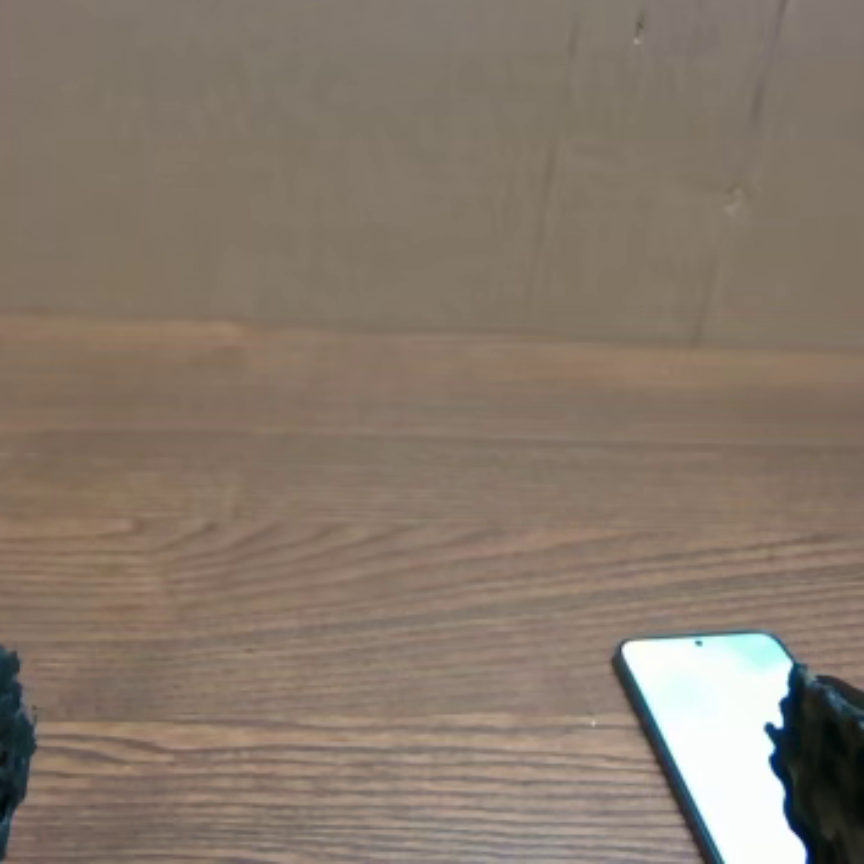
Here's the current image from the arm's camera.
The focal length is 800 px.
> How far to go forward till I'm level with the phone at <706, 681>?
It's 17.3 cm.
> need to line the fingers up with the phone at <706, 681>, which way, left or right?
Right, judging by the image.
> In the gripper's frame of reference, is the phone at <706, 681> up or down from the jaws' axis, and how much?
Go 16.4 cm down.
